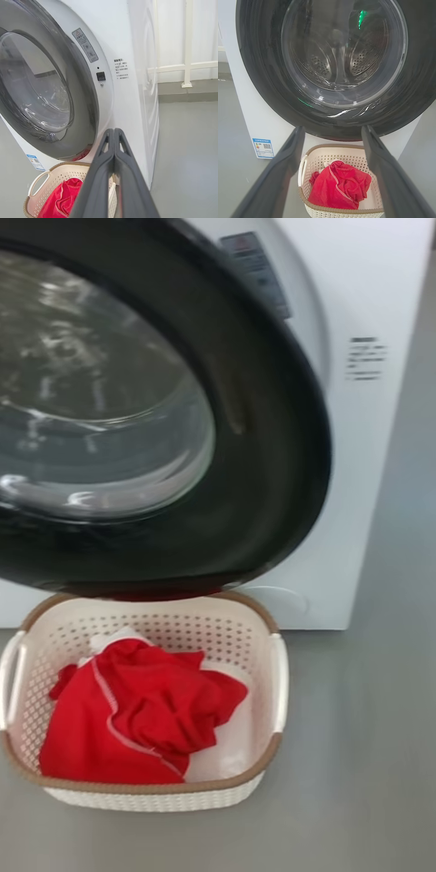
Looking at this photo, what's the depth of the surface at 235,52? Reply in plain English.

41.3 cm from the camera.

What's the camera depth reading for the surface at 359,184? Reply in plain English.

Its depth is about 44.0 cm.

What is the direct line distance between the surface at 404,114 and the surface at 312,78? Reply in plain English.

29.0 cm or so.

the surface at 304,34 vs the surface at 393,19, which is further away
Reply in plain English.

It would be the surface at 304,34.

